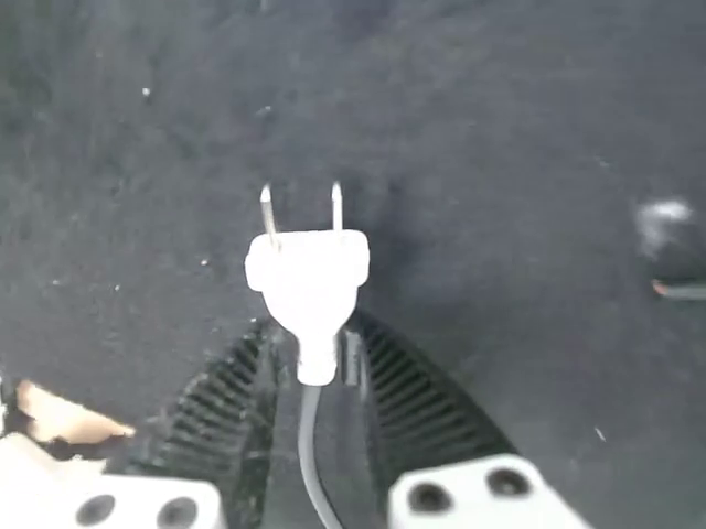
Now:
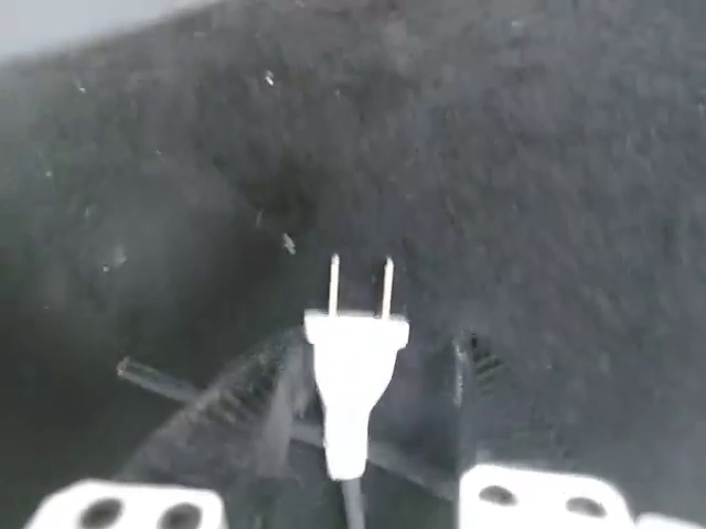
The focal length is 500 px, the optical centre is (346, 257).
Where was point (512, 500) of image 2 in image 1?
on the gripper
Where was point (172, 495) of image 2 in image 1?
on the gripper
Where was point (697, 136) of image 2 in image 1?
out of view
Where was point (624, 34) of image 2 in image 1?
out of view
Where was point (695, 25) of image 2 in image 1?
out of view
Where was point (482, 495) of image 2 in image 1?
on the gripper
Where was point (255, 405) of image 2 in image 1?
on the gripper
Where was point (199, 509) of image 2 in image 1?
on the gripper
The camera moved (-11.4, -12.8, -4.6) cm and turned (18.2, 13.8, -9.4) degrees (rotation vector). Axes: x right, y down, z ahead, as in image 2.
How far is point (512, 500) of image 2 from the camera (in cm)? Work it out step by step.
In image 1: it moves with the camera, so can't triangulate
Estimated depth ≈ 7.4 cm
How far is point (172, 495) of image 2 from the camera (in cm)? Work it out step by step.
In image 1: it moves with the camera, so can't triangulate
Estimated depth ≈ 7.9 cm
